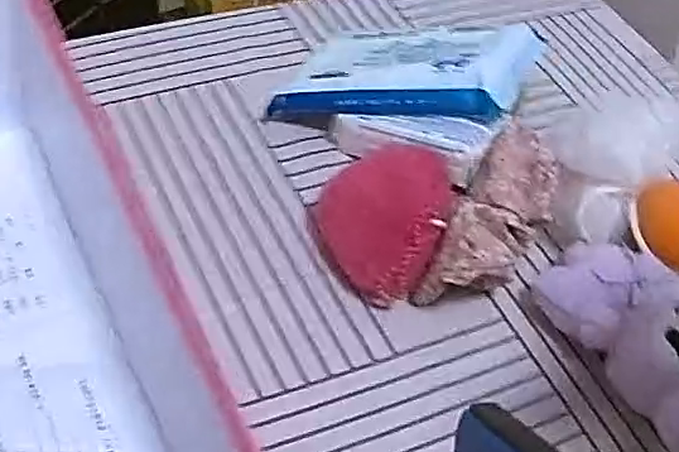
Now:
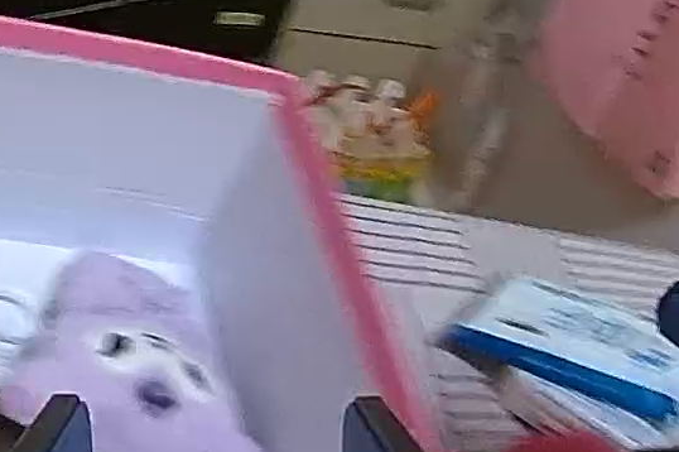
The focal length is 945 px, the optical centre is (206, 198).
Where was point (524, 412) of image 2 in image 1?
[357, 149]
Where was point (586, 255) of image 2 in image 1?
out of view
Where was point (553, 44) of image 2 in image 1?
out of view
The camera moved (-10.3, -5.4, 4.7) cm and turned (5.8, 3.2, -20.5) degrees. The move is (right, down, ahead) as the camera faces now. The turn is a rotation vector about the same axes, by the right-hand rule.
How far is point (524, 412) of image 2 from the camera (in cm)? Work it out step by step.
Match in image 1: (357, 149)
Lens distortion: too large to triangulate
Estimated depth ≈ 41.8 cm
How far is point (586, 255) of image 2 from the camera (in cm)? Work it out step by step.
Match in image 1: out of view, so can't triangulate
Estimated depth ≈ 55.2 cm
